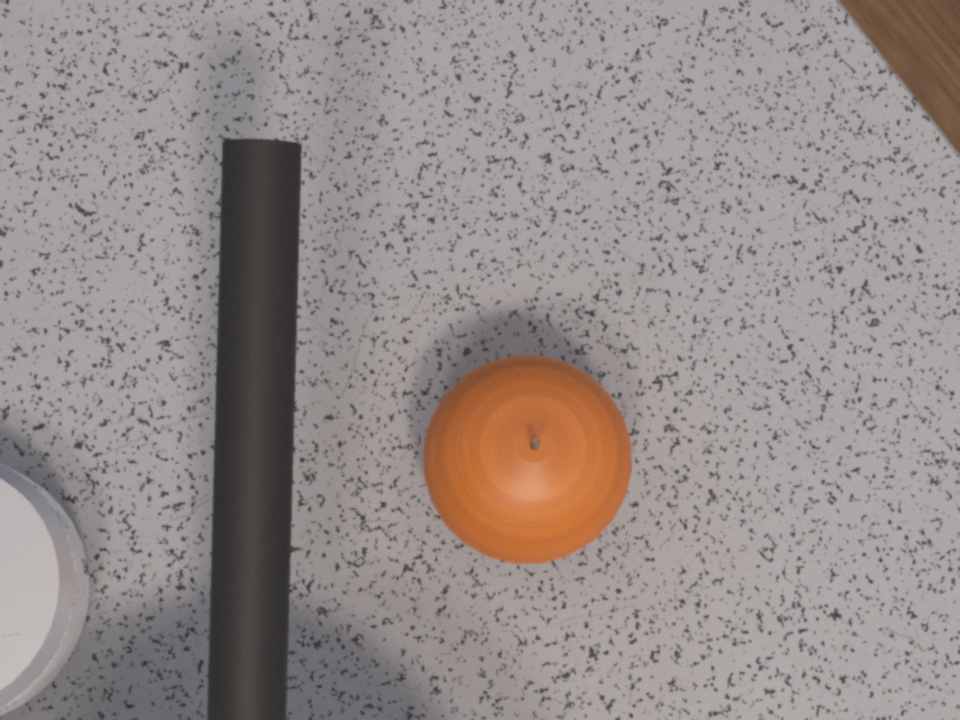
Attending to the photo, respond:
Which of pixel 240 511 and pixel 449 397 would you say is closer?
pixel 240 511

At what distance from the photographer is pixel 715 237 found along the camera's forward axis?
611mm

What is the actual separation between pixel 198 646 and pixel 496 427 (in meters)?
0.129

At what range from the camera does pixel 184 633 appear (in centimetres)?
57.9

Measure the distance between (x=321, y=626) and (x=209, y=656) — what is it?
96mm

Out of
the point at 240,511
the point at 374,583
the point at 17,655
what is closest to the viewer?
the point at 240,511

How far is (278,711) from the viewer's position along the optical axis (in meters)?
0.487

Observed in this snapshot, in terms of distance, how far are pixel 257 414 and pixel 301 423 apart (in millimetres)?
113

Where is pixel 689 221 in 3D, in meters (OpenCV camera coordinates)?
(0.072, -0.048, 0.611)

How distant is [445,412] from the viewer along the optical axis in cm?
55.0

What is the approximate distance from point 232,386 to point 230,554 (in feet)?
0.150

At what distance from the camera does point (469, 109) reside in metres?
0.615

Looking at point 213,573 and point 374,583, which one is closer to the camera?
point 213,573

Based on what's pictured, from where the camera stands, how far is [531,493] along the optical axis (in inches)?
20.98

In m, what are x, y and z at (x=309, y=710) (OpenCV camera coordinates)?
(-0.055, 0.114, 0.577)

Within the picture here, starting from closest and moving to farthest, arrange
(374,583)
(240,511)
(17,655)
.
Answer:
(240,511)
(17,655)
(374,583)

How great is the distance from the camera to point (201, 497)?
1.928ft

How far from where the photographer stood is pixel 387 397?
23.47 inches

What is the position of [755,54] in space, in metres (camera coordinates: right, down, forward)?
(0.097, -0.107, 0.623)

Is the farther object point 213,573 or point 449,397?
point 449,397

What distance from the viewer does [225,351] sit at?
484 millimetres
